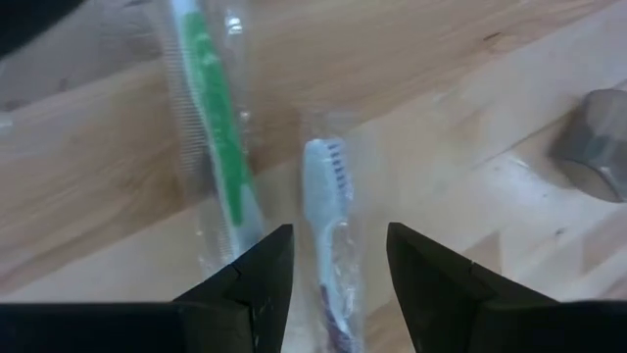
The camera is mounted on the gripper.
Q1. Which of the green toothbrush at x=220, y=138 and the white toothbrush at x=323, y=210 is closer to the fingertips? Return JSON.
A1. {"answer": "white toothbrush"}

